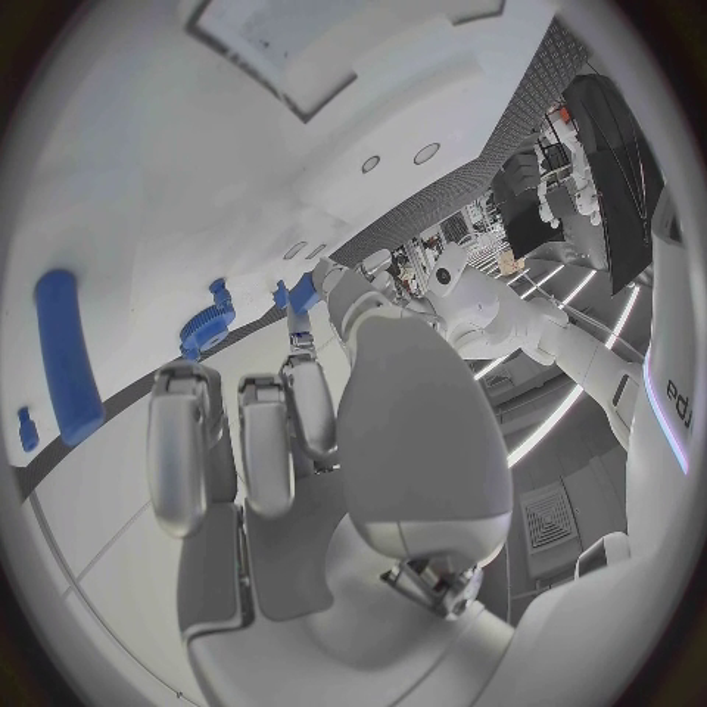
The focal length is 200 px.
Please report the distance between the lens and the surface at <293, 224>. No need to be exact. Say it as you would aloud.
Thirteen centimetres
How far back from the lens is the surface at <475, 162>? No need to be exact. Say it as you would aloud.
Nineteen centimetres
Who's farther from the camera here, the surface at <330, 149> or the surface at <314, 236>?
The surface at <314, 236>
The surface at <257, 262> further away than the surface at <265, 227>? Yes or no?
Yes
What's the camera depth reading for the surface at <193, 276>? No need to be exact. Say it as you would aloud.
Eleven centimetres
